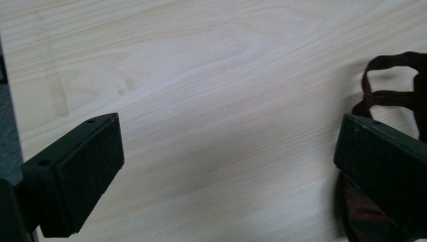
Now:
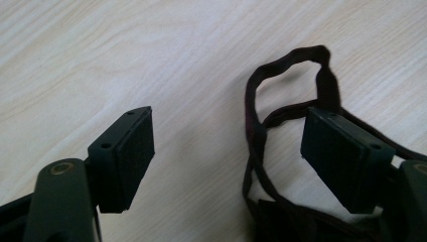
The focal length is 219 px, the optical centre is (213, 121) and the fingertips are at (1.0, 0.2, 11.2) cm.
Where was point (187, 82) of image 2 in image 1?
[311, 55]
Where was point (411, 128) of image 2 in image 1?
out of view
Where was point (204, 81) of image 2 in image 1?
[324, 59]
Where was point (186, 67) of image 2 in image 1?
[312, 45]
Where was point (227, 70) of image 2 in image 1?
[345, 55]
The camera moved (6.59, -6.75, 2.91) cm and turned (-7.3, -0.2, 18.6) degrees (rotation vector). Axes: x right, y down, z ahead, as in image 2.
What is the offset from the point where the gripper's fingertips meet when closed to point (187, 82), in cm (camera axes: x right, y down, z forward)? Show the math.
Same point in image 1: (311, 55)
Lens distortion: small
Without the rotation = (311, 55) rotated by (7.3, 0.2, -18.6) degrees = (285, -7)
Shift in x = 285 − 187 = 98 px
Pixels from centre = 285 − 213 = 72 px
Depth = (focal length × move right − pixels from centre × move ahead) / shift = (219 × 6.59 − 72 × 2.91) / 98 = (1443.21 − 209.52) / 98 = 1233.69 / 98 = 12.6 cm
Right of the camera = (x − centre x) × depth / focal length = (187 − 213) × 12.6 / 219 = -1.5 cm
Down from the camera = (y − centre y) × depth / focal length = (82 − 121) × 12.6 / 219 = -2.2 cm
From the fingertips = (right, down, depth) − fingertips = (-1.5, -2.2, 12.6) − (1.0, 0.2, 11.2) = (-2.5, -2.4, 1.4) cm
Would closing now pinch that exact spot? no
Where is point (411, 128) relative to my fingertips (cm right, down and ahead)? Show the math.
Same point in image 1: out of view, so can't triangulate
Depth ≈ 11.7 cm
Right of the camera = (x − centre x) × depth / focal length = (411 − 213) × 11.7 / 219 = 10.6 cm
Down from the camera = (y − centre y) × depth / focal length = (128 − 121) × 11.7 / 219 = 0.4 cm
From the fingertips = (right, down, depth) − fingertips = (10.6, 0.4, 11.7) − (1.0, 0.2, 11.2) = (9.6, 0.2, 0.5) cm
Would closing now pinch that exact spot? no
